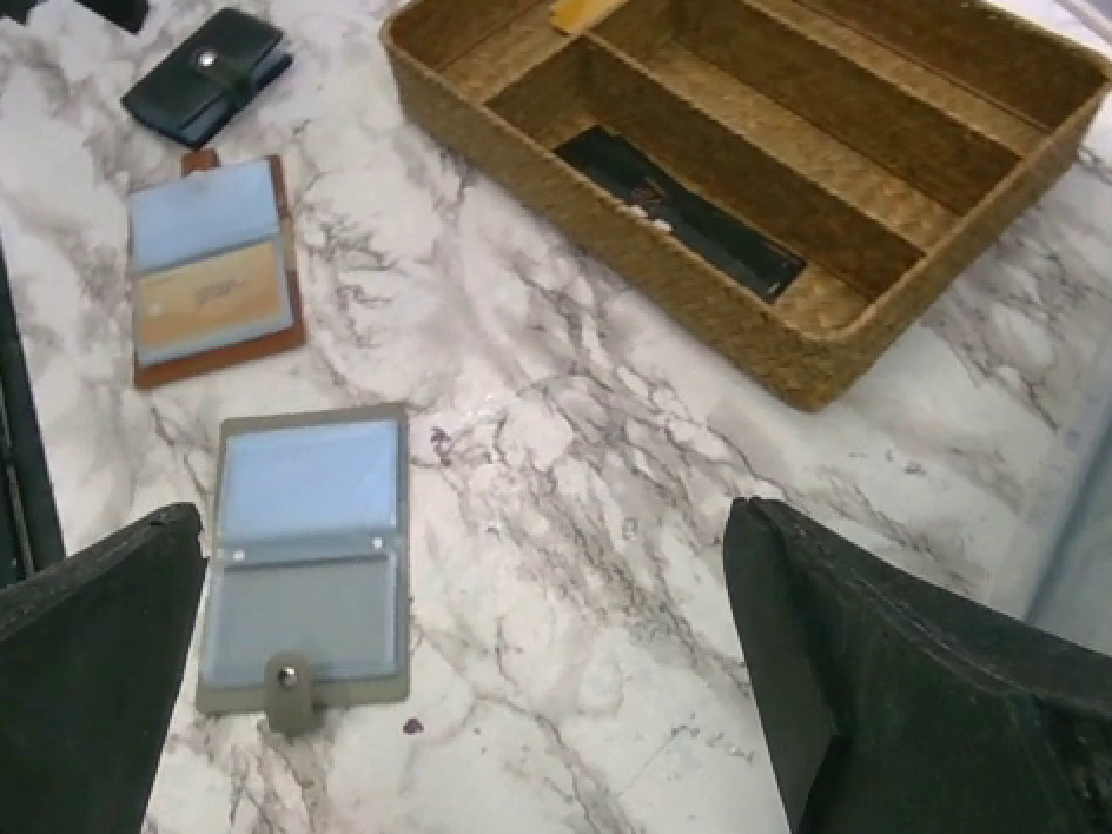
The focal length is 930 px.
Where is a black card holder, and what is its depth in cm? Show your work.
Pixel: (232, 55)
Opposite edges: (153, 129), (268, 24)
Size in pixels = √((268 − 153)² + (129 − 24)²) = 156 px
Physical size ≈ 11.0 cm
Distance = focal length × physical size ÷ size in pixels = 930 × 11.0 ÷ 156 = 65.6 cm
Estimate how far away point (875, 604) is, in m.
0.098
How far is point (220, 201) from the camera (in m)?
0.589
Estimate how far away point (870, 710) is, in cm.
9.8
